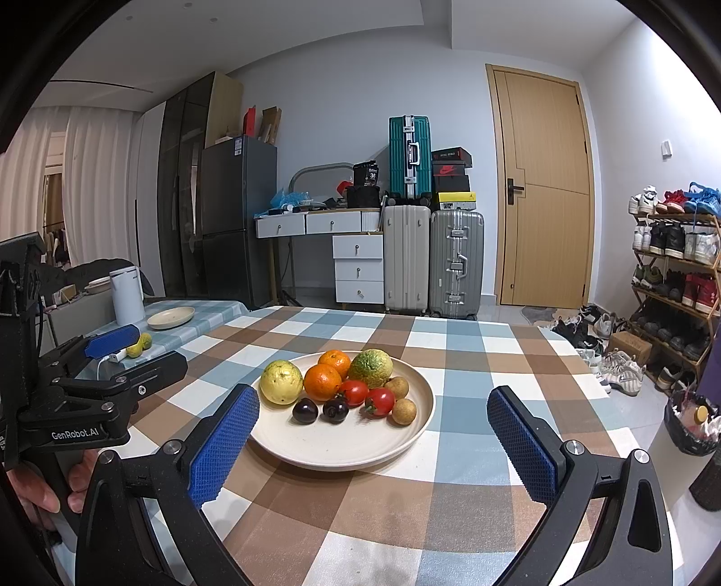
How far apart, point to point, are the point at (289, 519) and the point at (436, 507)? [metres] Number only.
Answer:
0.10
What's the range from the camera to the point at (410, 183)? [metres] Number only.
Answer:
1.67
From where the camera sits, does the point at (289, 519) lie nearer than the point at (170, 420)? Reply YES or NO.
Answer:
YES.
